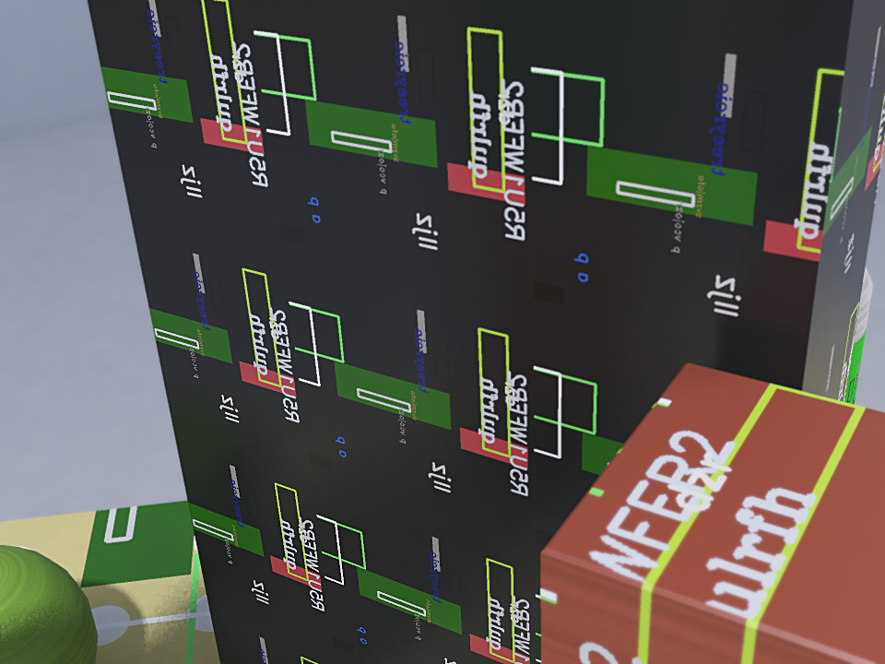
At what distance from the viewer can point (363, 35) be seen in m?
0.269

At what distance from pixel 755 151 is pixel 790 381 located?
0.053 meters

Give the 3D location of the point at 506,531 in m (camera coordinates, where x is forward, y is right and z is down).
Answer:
(0.322, 0.018, 0.055)

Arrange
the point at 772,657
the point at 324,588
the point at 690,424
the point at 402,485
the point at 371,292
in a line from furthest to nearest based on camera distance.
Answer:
the point at 324,588 > the point at 402,485 > the point at 371,292 > the point at 690,424 > the point at 772,657

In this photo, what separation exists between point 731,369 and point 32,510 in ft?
5.795

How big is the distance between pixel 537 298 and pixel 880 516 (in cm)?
10.1

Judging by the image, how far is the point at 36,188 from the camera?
3.000 metres

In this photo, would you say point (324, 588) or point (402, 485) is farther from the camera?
point (324, 588)

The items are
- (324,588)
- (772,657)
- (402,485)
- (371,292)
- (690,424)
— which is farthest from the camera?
(324,588)

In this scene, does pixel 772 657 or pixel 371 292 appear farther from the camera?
pixel 371 292

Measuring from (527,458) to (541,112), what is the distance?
0.096m

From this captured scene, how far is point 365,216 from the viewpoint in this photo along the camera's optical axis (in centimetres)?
29.5

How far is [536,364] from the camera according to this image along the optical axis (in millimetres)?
289

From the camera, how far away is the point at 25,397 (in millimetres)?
2137

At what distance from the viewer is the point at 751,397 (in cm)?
23.9

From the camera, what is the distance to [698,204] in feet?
0.804

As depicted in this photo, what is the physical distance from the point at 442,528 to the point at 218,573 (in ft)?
0.362

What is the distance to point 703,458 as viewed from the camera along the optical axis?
0.222m

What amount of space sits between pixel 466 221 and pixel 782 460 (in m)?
0.098

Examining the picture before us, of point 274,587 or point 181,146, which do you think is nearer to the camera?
point 181,146

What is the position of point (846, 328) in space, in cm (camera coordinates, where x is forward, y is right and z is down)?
(28.7, 10.0, -0.1)

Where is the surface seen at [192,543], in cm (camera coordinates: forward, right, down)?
(51.2, -11.1, 9.4)

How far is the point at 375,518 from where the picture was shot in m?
0.349
